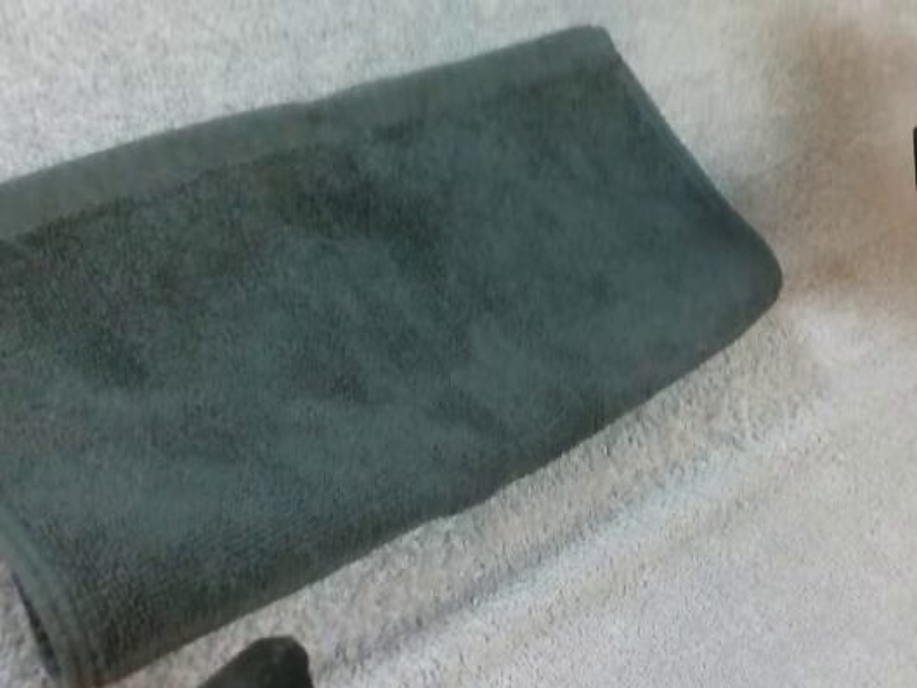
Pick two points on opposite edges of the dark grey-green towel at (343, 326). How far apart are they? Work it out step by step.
Actual size ≈ 14.0 cm
Endpoints: (241, 116), (436, 515)
Size in pixels = √((436 − 241)² + (515 − 116)²) = 444 px
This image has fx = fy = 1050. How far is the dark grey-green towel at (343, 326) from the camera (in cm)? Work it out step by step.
Depth = focal length × actual size ÷ size in pixels = 1050 × 14.0 ÷ 444 = 33.1 cm
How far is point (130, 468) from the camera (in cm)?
28.9
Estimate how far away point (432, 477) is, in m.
0.336
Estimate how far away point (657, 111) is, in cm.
42.9
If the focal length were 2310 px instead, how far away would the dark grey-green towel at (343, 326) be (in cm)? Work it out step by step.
Depth = focal length × actual size ÷ size in pixels = 2310 × 14.0 ÷ 444 = 72.8 cm
